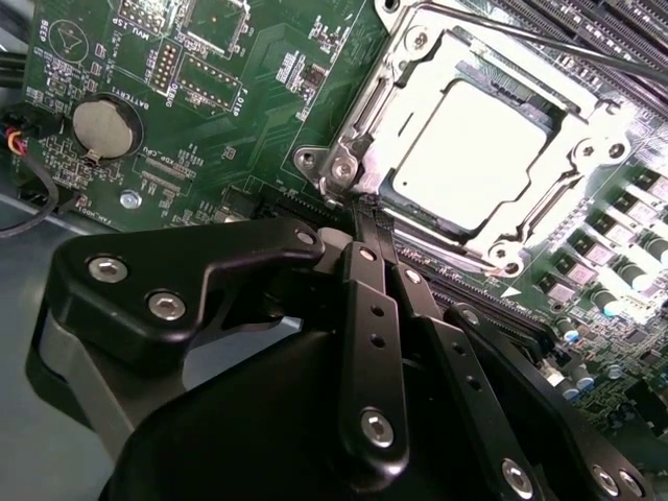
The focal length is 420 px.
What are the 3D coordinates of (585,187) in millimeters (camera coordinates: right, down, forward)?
(93, -22, 151)

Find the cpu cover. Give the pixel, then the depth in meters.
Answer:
[402,98], 0.131 meters

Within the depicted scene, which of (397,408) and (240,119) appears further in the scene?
(240,119)

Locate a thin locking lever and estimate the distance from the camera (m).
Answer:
(544, 39), 0.125 m

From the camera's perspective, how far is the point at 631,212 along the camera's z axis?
149 mm

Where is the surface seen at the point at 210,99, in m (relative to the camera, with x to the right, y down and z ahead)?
(-0.041, -0.050, 0.139)

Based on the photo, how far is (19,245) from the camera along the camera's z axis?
0.139 meters

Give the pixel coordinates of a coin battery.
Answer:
(106, 126)

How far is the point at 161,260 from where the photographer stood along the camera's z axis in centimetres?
8.3

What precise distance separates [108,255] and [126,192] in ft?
0.285

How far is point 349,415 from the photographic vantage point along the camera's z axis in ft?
0.213

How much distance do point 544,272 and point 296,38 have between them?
132mm

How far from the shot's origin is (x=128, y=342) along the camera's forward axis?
2.70 inches

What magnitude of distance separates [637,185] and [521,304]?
0.207 feet

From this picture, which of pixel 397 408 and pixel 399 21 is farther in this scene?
pixel 399 21

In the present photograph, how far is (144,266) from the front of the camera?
79 mm

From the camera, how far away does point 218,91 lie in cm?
13.7

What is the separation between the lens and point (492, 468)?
0.065 m

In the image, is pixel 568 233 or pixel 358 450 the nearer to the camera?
pixel 358 450

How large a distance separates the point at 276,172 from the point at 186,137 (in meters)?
0.034
